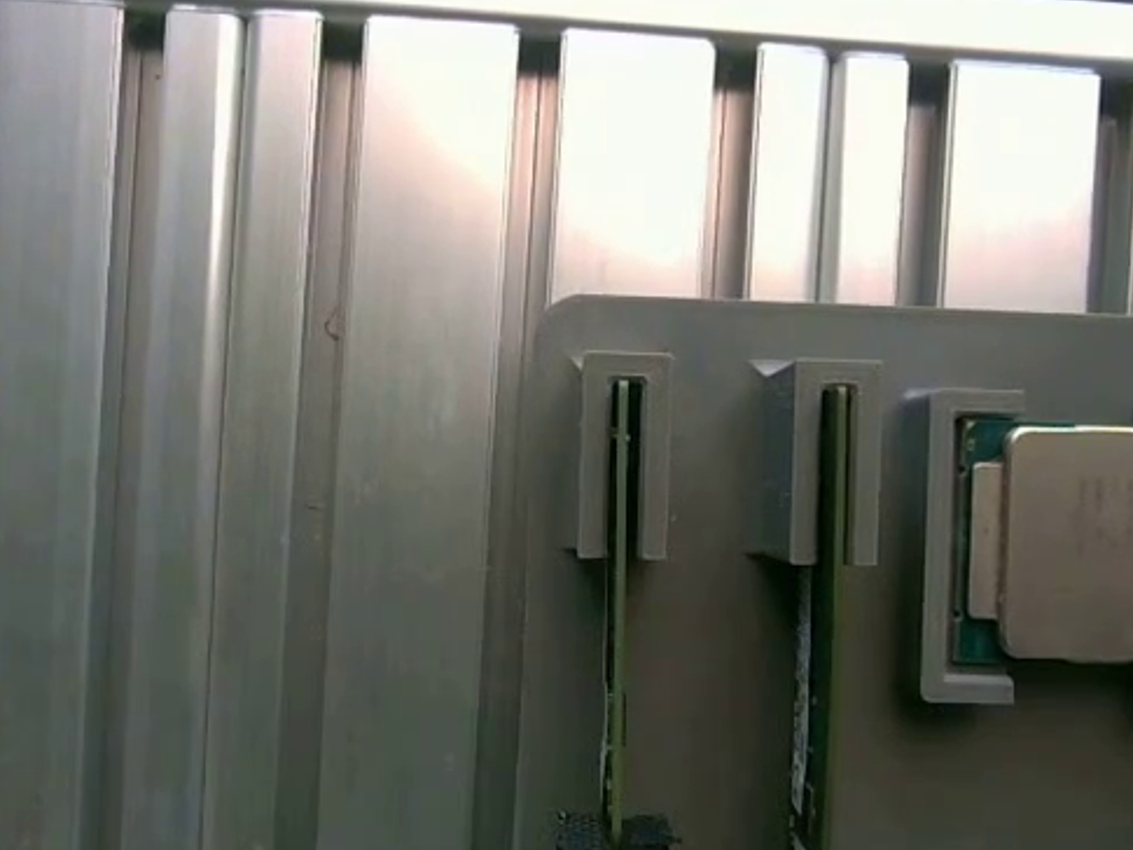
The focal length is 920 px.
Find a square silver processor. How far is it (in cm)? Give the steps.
Position in the image: (1108, 503)
Edge pixels: (1101, 662), (1108, 429)
Size in the image = sqrt((1108 - 1101)^2 + (662 - 429)^2) = 233 px
Actual size: about 4.3 cm
Distance = focal length * actual size / size in the image = 920 * 4.3 / 233 = 17.0 cm
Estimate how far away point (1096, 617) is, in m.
0.167
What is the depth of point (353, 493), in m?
0.185
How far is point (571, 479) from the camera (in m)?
0.171
